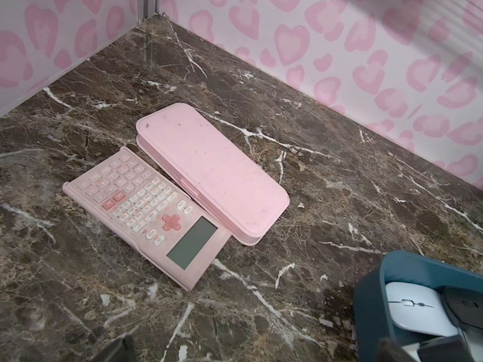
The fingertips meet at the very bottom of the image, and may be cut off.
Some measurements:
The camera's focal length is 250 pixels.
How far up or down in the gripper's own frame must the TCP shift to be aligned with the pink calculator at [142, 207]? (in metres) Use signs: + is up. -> -0.030
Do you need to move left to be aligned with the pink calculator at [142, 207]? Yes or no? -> yes
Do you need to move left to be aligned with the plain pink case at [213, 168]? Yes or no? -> yes
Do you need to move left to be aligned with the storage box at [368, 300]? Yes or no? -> no
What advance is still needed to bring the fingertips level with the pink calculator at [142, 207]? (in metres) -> 0.174
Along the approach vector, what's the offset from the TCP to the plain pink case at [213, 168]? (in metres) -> 0.232
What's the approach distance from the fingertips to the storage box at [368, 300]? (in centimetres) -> 14.0
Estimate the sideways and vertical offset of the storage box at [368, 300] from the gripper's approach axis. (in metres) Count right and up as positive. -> 0.125, -0.118
